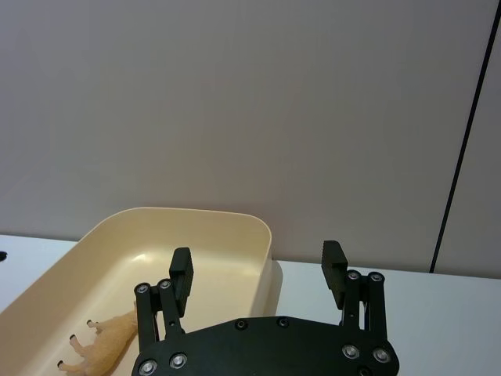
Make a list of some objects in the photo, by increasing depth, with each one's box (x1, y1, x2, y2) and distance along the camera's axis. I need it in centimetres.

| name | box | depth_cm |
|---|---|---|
| orange toy animal | [57, 310, 137, 376] | 34.1 |
| beige plastic bin | [0, 208, 271, 376] | 41.7 |

